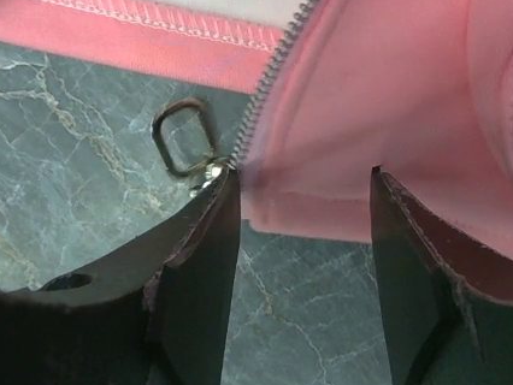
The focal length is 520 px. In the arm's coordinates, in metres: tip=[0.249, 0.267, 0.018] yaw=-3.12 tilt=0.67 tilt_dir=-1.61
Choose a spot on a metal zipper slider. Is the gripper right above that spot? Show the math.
Metal zipper slider: pixel (212, 159)
Where the gripper would land: (304, 177)
Gap right in the image ~ -0.028 m
Gap up in the image ~ 0.005 m
Image right, in the arm's axes = (cos(yaw), sin(yaw)) = (cos(-3.12), sin(-3.12)) = (-1.000, -0.022)
Image up, in the arm's axes = (-sin(yaw), cos(yaw)) = (0.022, -1.000)
Move = gap right * image right + gap up * image up = -0.028 * (-1.000, -0.022) + 0.005 * (0.022, -1.000) = (0.028, -0.004) m
Target = tip + move = (0.249, 0.267) + (0.028, -0.004) = (0.277, 0.263) m
Length of the move = sqrt(0.028**2 + (-0.004)**2) = 0.028 m
Lined up (within 0.02 m)? 0.028 >= 0.02, so no
